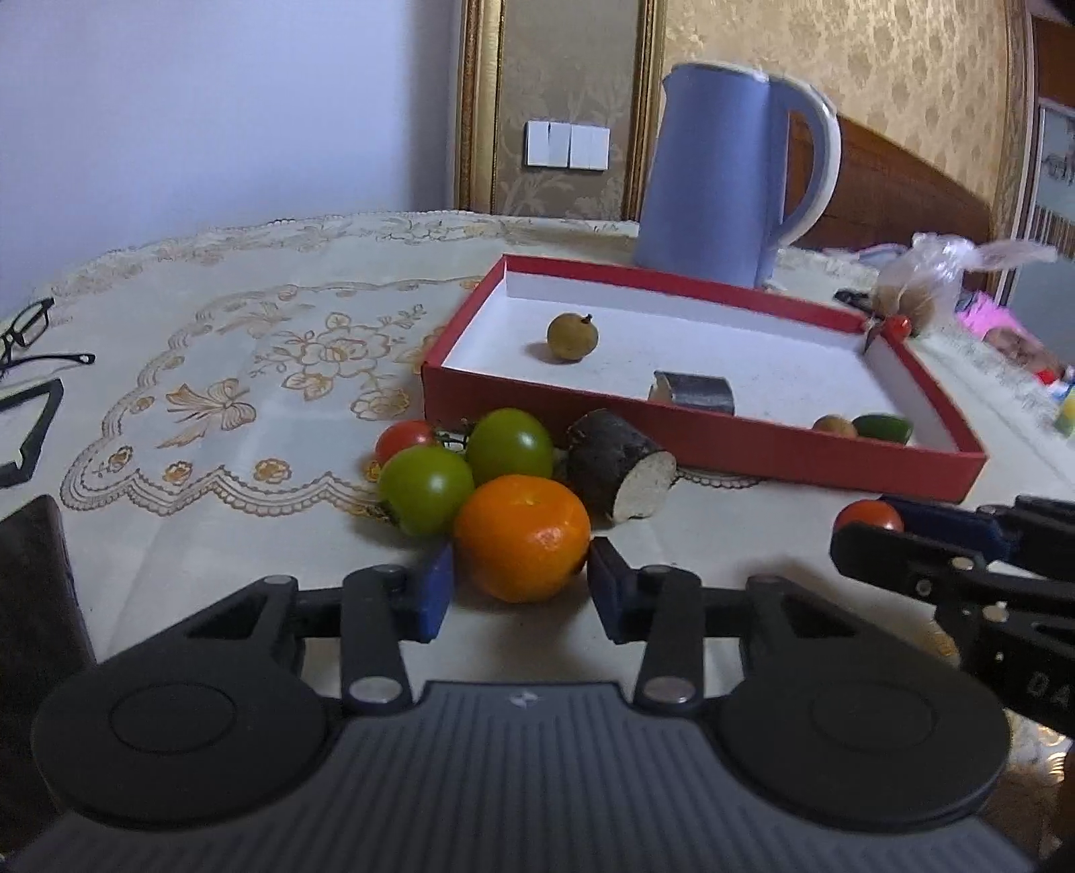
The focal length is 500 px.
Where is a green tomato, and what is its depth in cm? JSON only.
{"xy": [427, 483], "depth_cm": 17.0}
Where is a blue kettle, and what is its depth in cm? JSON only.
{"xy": [714, 219], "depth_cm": 42.0}
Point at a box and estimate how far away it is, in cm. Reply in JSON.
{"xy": [793, 362], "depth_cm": 32.8}
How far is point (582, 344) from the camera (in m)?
0.29
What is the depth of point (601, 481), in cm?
18.4
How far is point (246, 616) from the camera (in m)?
0.08
